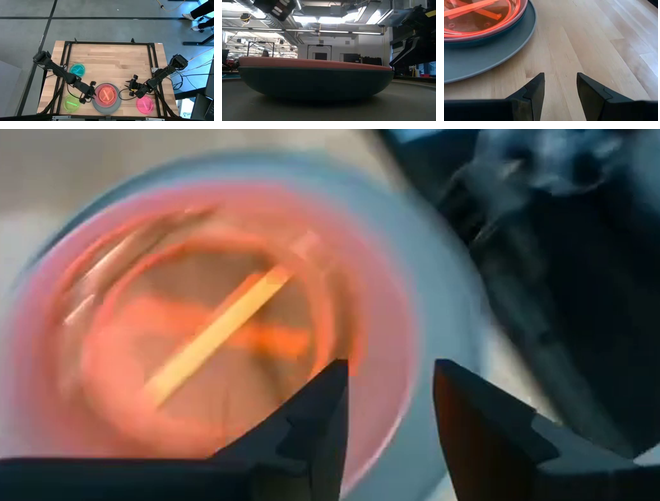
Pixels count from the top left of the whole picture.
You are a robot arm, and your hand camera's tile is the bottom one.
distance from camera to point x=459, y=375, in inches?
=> 3.6 inches
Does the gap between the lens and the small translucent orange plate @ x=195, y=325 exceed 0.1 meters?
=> Yep
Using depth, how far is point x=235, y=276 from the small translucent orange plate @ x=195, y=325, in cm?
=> 3.9 centimeters
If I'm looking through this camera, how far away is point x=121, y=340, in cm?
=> 21.3 centimeters
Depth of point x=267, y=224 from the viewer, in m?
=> 0.247 meters
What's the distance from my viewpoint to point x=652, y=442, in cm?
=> 24.4 centimeters
